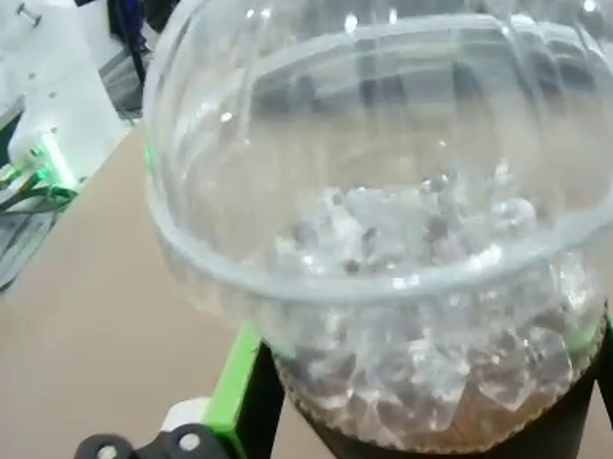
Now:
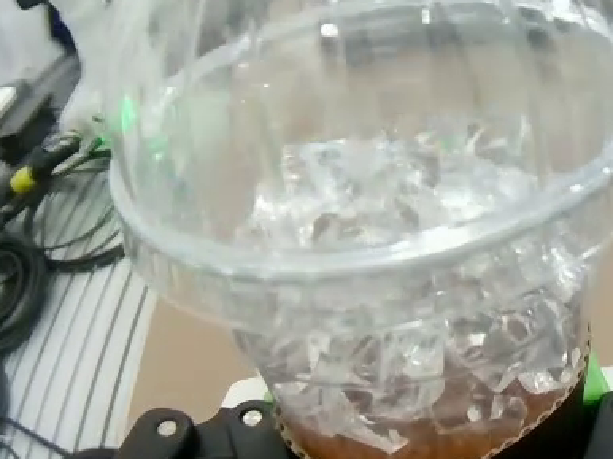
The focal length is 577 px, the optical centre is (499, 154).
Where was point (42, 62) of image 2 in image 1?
[97, 60]
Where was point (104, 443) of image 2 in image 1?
out of view
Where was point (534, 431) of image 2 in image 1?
on the gripper
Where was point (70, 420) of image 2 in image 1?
out of view
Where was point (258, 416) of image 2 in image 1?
on the gripper
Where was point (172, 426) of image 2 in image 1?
on the gripper
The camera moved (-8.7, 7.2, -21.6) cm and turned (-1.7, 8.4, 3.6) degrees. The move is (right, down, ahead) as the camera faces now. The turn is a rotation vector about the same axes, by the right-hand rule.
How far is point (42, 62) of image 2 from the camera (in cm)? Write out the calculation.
In image 1: (97, 60)
Lens distortion: too large to triangulate
Estimated depth ≈ 266.5 cm
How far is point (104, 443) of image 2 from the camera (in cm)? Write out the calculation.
In image 1: out of view, so can't triangulate
Estimated depth ≈ 36.1 cm
